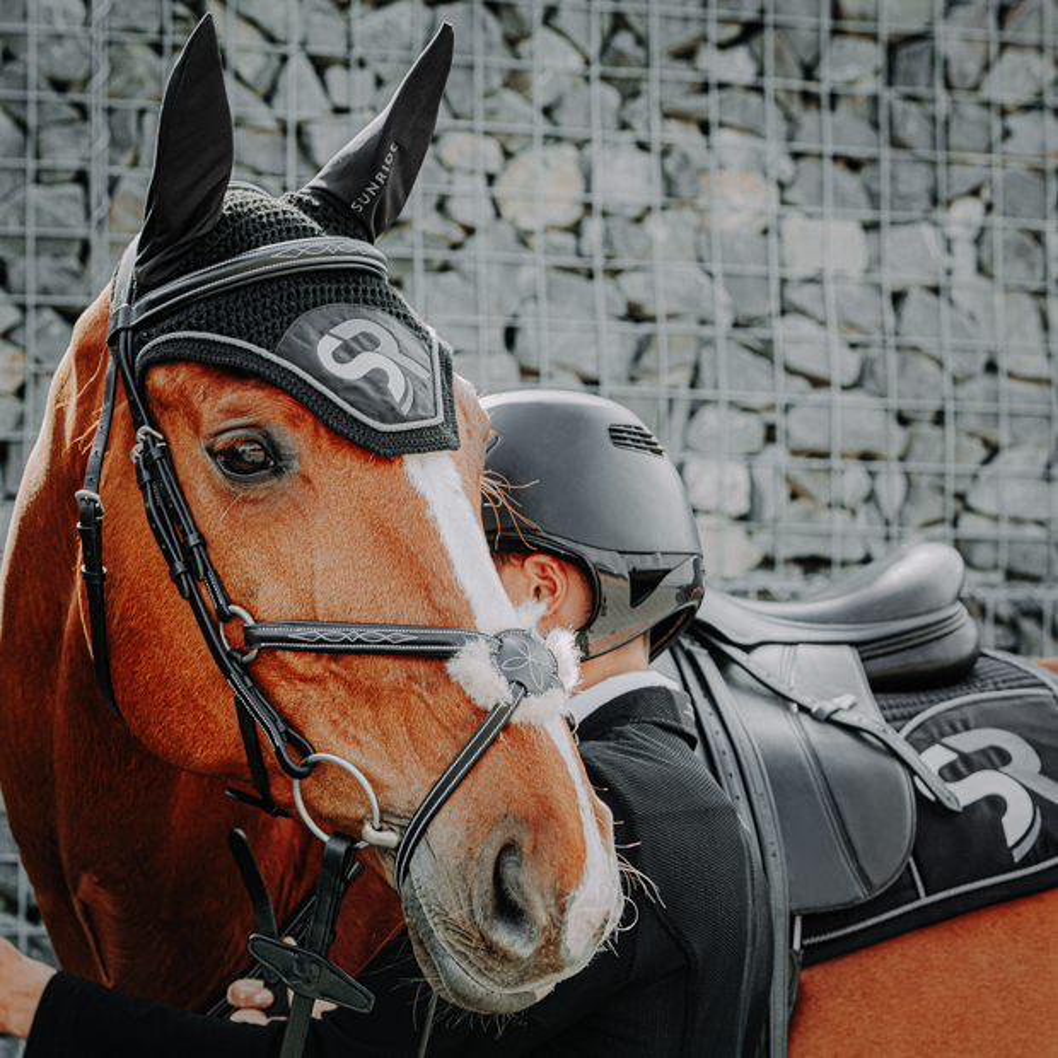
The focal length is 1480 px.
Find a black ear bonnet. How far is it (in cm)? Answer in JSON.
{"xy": [311, 306], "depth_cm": 95.1}
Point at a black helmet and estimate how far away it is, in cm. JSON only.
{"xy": [598, 509], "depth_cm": 124.1}
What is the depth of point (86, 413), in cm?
103.1
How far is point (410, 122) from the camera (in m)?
1.102
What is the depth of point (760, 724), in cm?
128.0
